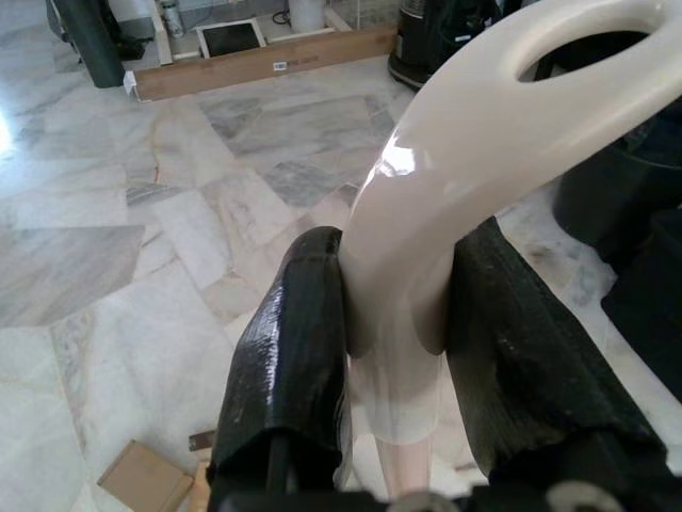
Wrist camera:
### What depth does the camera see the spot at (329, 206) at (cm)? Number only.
116.3

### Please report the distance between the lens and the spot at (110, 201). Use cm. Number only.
120.9

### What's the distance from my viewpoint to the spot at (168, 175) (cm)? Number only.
127.4

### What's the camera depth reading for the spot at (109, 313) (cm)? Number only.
95.9

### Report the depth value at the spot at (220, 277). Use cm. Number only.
101.2

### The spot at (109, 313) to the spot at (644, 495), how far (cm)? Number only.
105.2

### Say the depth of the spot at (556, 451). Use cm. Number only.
9.2

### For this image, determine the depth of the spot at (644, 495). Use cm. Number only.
8.9

